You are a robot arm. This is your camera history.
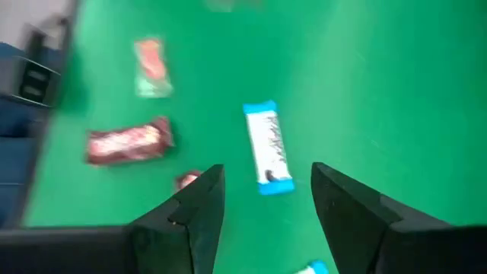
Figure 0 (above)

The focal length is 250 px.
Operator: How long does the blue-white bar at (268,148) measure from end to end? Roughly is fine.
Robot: 10 centimeters
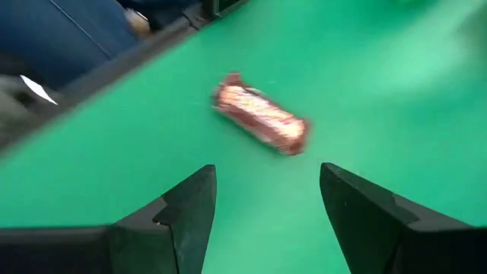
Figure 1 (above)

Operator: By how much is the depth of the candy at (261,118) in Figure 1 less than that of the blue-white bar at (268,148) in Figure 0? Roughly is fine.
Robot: 4 centimeters
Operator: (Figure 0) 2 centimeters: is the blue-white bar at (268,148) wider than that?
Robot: yes
